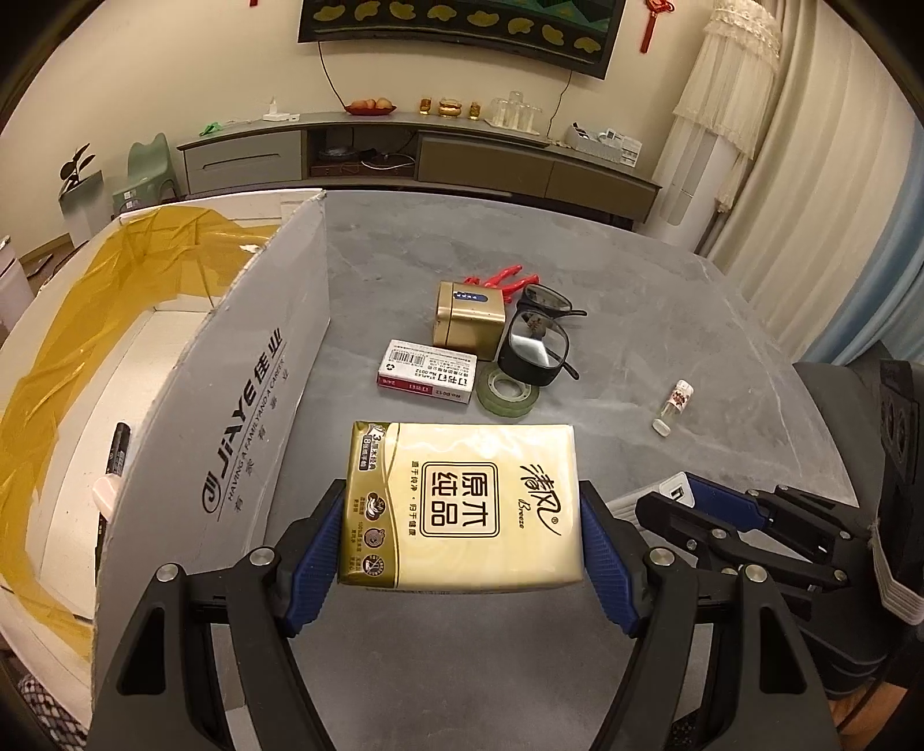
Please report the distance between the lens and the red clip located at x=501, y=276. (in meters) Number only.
0.354
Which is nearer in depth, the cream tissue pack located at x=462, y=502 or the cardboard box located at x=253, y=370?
cream tissue pack
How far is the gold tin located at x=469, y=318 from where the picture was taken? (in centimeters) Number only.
25.3
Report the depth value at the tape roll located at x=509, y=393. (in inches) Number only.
10.4
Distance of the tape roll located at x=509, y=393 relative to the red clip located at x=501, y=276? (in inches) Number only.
6.0
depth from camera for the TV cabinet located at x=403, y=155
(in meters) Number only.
1.375
